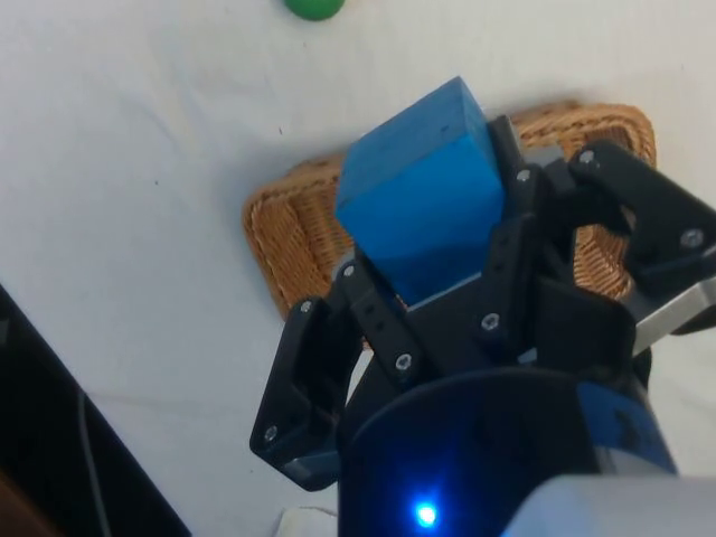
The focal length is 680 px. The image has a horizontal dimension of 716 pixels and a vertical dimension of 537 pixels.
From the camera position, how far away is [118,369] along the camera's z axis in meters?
0.69

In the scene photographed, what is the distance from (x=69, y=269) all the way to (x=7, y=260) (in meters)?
0.05

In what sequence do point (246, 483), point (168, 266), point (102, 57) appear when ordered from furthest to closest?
point (246, 483)
point (168, 266)
point (102, 57)

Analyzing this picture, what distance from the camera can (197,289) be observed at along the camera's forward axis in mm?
624

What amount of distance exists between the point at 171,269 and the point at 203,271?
0.03 m

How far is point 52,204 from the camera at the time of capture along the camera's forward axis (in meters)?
0.56

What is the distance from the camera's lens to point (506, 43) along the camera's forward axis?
1.590ft

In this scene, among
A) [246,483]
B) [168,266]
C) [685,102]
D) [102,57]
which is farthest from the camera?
[246,483]

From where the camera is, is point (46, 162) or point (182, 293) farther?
point (182, 293)

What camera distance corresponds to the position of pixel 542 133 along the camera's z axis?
1.505 feet

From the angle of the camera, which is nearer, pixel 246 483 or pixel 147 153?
pixel 147 153

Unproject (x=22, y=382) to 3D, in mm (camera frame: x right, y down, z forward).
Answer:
(-812, 244, 1653)

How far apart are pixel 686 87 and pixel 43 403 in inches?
60.84

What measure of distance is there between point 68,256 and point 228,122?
200mm

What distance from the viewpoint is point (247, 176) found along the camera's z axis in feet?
1.80

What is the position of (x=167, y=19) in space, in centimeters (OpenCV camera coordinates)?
(-13.2, -17.8, 46.8)

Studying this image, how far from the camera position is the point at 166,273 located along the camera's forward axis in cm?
61.2

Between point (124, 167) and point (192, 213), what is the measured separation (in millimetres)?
64

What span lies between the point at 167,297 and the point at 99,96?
19.7 centimetres

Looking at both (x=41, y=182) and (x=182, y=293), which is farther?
(x=182, y=293)

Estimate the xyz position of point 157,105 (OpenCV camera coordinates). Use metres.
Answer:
(-0.151, -0.130, 0.508)

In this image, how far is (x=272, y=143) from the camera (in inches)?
20.88

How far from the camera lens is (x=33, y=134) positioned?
52.1cm
